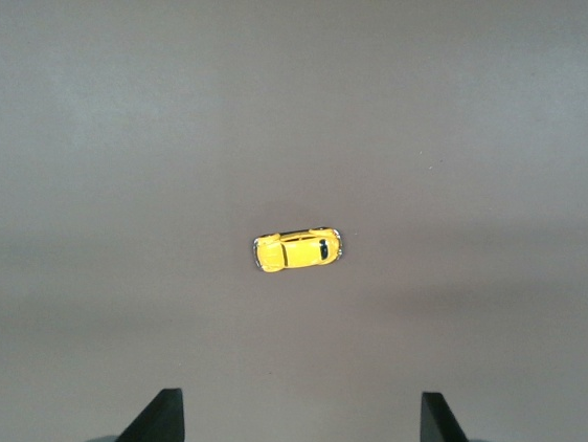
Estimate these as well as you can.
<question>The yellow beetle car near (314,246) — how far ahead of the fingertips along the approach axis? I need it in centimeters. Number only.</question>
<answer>34.4</answer>
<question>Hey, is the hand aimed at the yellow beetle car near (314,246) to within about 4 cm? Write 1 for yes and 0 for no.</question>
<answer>1</answer>
